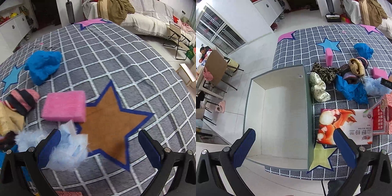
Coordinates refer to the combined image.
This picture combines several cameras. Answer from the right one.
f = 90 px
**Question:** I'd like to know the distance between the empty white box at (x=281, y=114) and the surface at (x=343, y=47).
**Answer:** 40.4 centimetres

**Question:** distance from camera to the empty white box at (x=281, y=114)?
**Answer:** 32.7 centimetres

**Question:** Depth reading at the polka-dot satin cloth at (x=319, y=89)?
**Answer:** 24.5 centimetres

